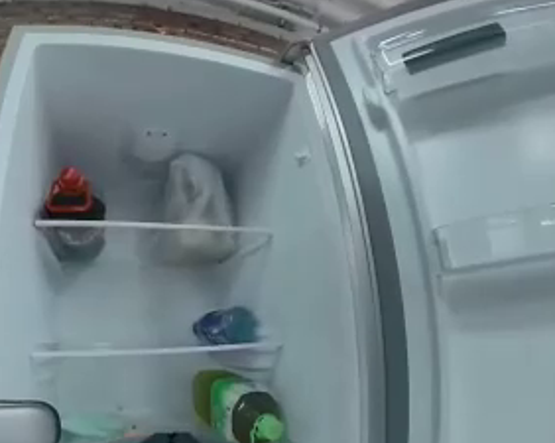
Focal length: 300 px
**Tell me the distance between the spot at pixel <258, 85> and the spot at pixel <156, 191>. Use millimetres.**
Best guess: 367 millimetres.

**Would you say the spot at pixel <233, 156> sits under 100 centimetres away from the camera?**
yes

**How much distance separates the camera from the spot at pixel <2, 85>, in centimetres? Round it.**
Close to 28 centimetres.

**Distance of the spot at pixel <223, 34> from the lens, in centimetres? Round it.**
Roughly 155 centimetres from the viewpoint.

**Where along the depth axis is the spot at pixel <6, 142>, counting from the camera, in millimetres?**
About 258 millimetres from the camera.

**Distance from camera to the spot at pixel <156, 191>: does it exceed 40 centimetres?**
yes

